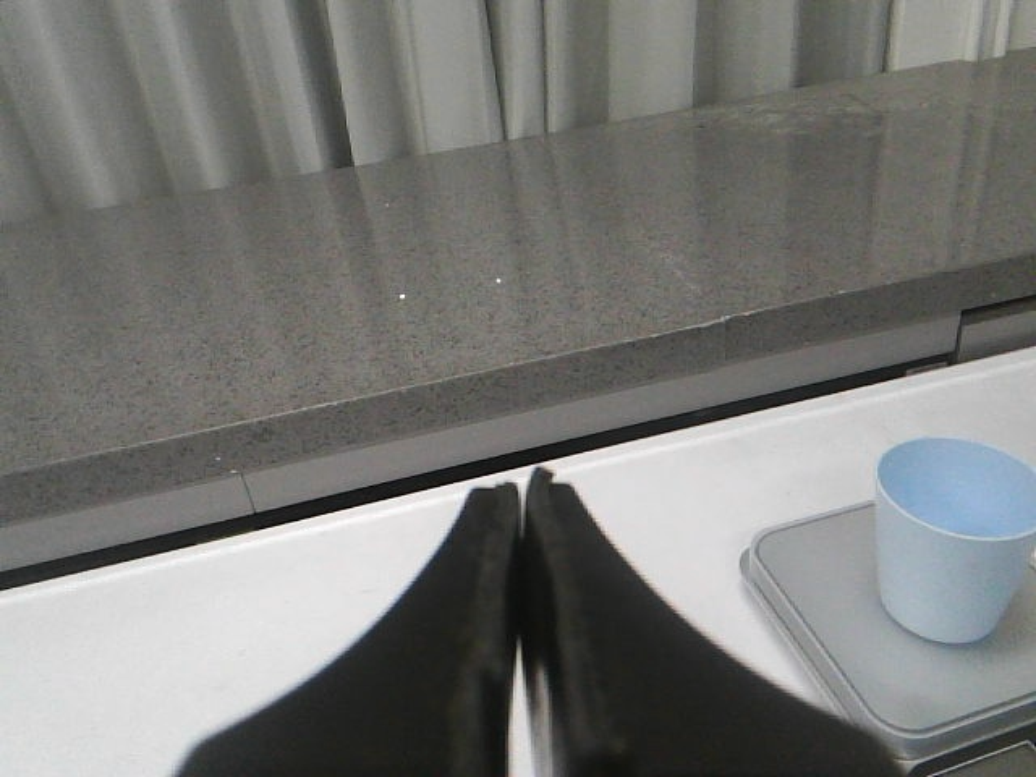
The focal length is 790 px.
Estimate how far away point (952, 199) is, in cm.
74.7
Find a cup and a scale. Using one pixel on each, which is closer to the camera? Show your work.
Cup: pixel (957, 544), depth ≈ 35.6 cm
Scale: pixel (827, 624), depth ≈ 42.3 cm
Compare the depths: 35.6 < 42.3
Closer to the camera: cup
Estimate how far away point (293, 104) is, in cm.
106.9
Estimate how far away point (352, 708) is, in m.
0.064
